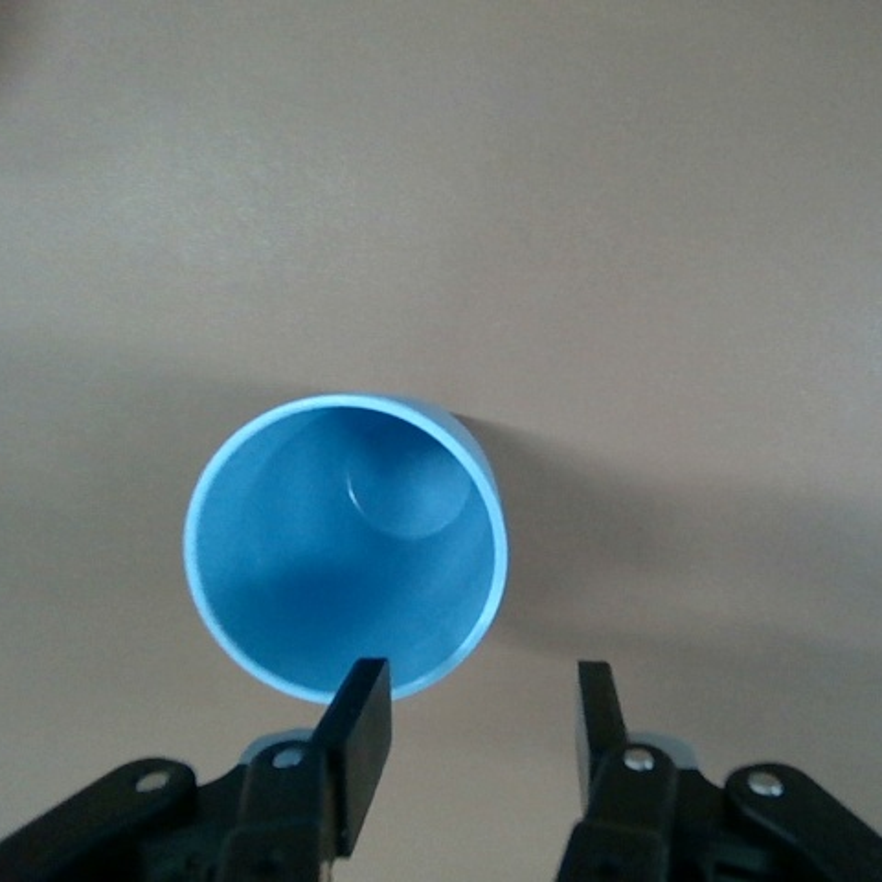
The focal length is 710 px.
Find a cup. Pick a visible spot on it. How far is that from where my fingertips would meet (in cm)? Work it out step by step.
Where the fingertips would meet: at (486, 702), depth ≈ 16.4 cm
Cup: at (348, 541), depth ≈ 26.6 cm
Forward = object depth - fingertip depth = 26.6 - 16.4 = 10.2 cm
Right of the fingertips ≈ -5.9 cm
Down from the fingertips ≈ -2.3 cm
Distance = sqrt(forward^2 + right^2 + down^2) = sqrt(10.2^2 + (-5.9)^2 + (-2.3)^2) = 12.0 cm
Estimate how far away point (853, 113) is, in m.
0.26
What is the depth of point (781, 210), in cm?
26.1
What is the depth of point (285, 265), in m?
0.27
